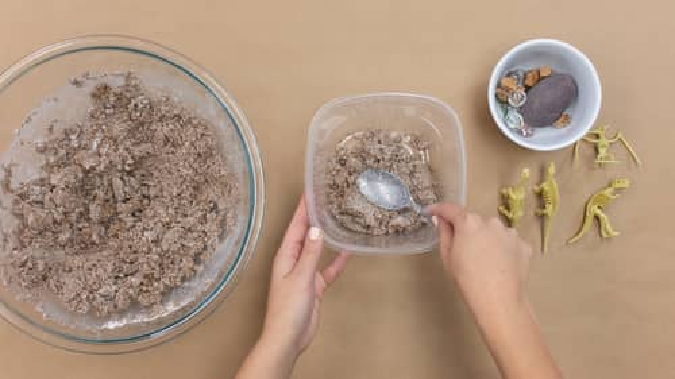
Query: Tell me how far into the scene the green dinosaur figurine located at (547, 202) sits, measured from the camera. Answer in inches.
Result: about 24 in
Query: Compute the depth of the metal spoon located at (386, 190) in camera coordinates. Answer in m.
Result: about 0.59 m
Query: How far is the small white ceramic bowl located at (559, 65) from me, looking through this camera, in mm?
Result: about 617 mm
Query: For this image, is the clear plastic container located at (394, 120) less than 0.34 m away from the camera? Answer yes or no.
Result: no
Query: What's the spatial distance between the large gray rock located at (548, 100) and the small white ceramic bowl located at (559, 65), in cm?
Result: about 4 cm
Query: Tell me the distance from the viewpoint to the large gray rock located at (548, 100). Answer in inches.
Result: about 24 in
